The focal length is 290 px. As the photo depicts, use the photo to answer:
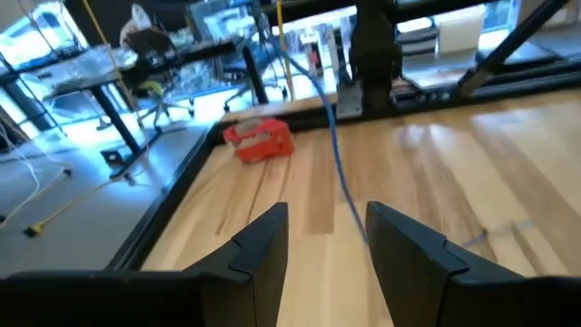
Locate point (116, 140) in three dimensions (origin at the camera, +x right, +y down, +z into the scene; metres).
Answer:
(-2.046, -0.303, 3.383)

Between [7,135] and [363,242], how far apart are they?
5036 millimetres

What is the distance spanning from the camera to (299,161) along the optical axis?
21.21 inches

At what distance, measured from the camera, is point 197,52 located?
1855 mm

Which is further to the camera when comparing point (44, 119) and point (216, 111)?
point (44, 119)

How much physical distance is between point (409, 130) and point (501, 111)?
0.154 meters

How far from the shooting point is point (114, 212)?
2.195 metres

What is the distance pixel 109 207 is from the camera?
89.15 inches

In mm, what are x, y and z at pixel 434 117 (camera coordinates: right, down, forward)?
(261, -90, 540)

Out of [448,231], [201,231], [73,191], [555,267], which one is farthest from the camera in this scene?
[73,191]

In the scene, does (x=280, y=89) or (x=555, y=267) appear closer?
(x=555, y=267)

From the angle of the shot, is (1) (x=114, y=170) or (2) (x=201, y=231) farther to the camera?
(1) (x=114, y=170)

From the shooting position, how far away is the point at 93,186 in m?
2.629

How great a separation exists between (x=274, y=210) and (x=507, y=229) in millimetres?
337

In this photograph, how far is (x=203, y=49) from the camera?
1.837m

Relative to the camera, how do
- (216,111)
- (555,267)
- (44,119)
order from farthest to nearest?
1. (44,119)
2. (216,111)
3. (555,267)

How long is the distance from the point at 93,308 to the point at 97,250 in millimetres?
2259

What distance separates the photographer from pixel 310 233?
393mm

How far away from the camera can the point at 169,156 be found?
275.6cm

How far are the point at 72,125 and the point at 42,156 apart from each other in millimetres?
761

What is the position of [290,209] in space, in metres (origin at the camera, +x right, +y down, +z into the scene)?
(-0.005, 0.064, 0.441)

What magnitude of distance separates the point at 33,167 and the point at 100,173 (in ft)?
4.336

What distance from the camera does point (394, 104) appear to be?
573mm
